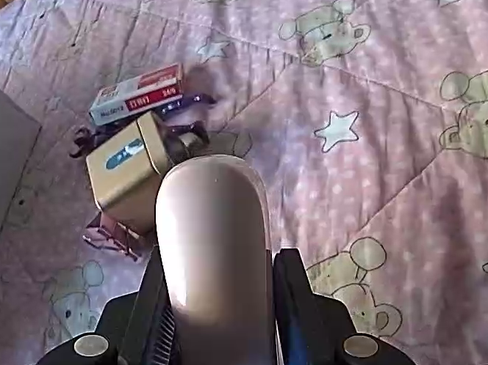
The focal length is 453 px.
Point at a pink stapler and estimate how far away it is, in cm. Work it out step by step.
Position in the image: (216, 269)
Edges: (167, 289), (273, 276)
Apparent size = √((273 - 167)² + (289 - 276)²) = 107 px
Actual size ≈ 2.3 cm
Depth = focal length · actual size / apparent size = 453 · 2.3 / 107 = 9.7 cm
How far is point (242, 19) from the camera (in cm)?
35.0
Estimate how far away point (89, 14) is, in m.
0.48
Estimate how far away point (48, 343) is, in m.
0.26
